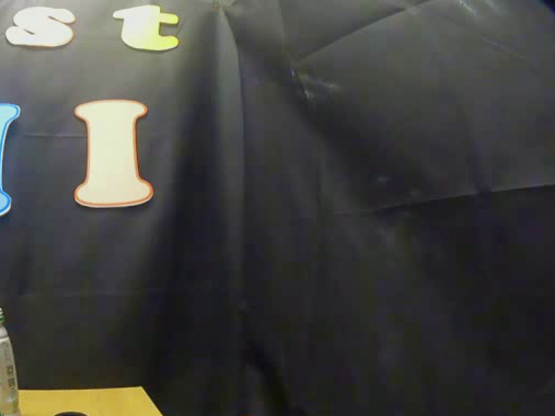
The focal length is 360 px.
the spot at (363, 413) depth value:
18 in
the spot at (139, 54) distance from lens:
33 in
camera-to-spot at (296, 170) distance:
28 in
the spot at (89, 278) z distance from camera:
24 in
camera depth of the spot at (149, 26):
35 in
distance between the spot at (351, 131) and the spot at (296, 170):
6 in
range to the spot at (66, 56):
29 in
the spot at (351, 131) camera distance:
24 in
